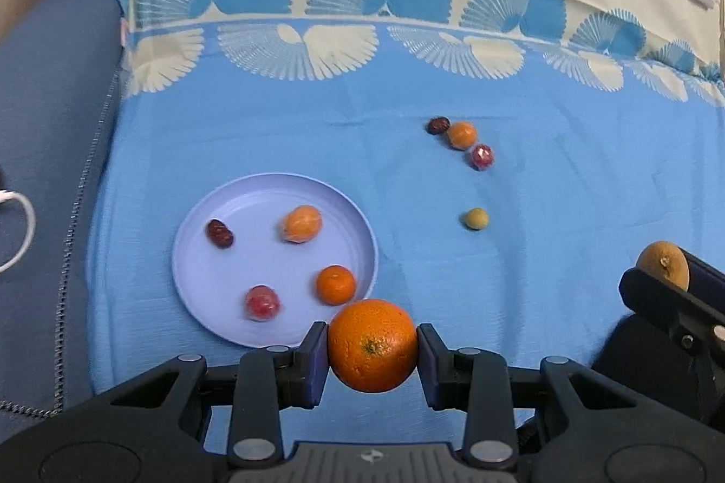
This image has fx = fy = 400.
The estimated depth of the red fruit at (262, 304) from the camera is 13 inches.
